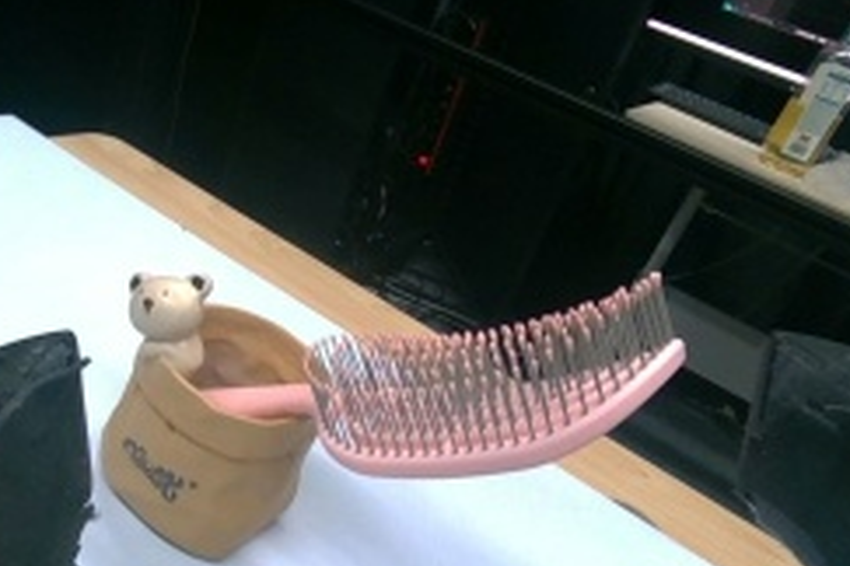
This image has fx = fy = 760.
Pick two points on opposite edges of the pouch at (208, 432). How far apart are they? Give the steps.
Actual size ≈ 10.2 cm
Opposite edges: (186, 553), (231, 309)
Size in the image = √((231 − 186)² + (553 − 309)²) = 248 px
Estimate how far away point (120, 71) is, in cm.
145.3
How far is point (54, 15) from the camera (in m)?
1.347
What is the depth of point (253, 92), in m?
1.626
